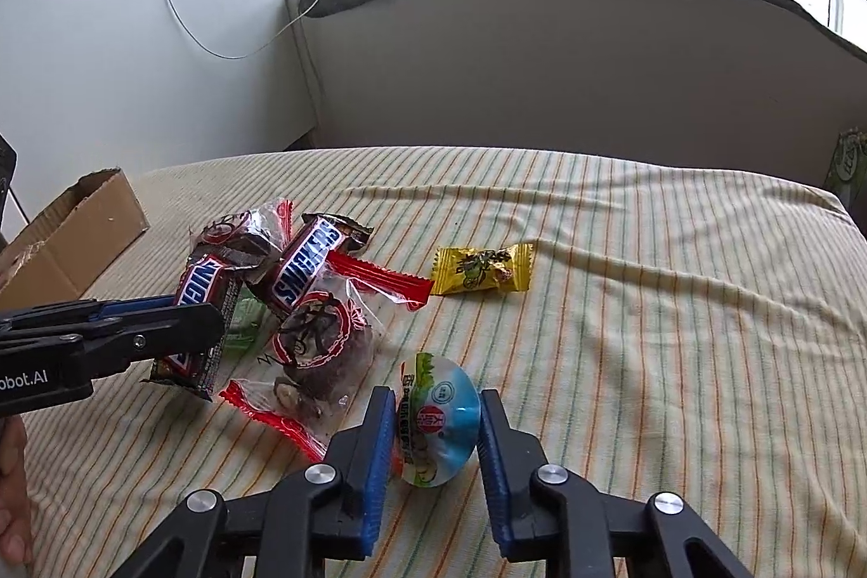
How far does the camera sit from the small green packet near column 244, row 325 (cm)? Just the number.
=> 18.0
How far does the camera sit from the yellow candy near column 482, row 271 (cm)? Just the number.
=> 17.7
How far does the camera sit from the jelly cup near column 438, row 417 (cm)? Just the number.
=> 10.8
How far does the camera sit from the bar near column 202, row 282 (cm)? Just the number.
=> 15.4
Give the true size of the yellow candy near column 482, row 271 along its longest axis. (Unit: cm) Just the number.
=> 4.9
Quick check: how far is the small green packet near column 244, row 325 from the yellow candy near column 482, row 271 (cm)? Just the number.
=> 12.0
